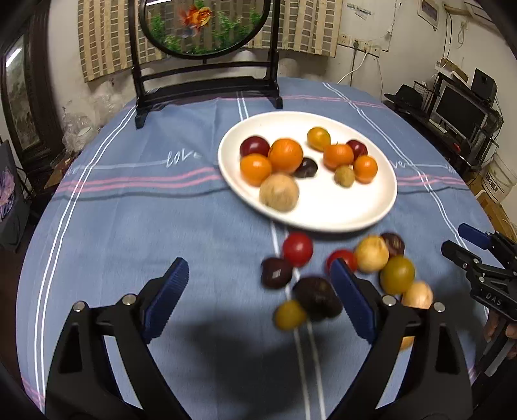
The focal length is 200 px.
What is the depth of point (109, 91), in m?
0.806
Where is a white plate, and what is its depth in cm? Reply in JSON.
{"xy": [381, 200], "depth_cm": 22.5}
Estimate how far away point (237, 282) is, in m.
0.173
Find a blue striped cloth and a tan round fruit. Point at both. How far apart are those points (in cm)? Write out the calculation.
Blue striped cloth: pixel (129, 210), depth ~ 21.5 cm
Tan round fruit: pixel (279, 192), depth ~ 20.3 cm
Offset in the image plane ~ 18.8 cm
Depth offset = 21.5 - 20.3 = 1.2 cm
Distance = sqrt(offset in the image plane**2 + depth offset**2) = sqrt(18.8**2 + 1.2**2) = 18.8 cm
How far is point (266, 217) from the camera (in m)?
0.221
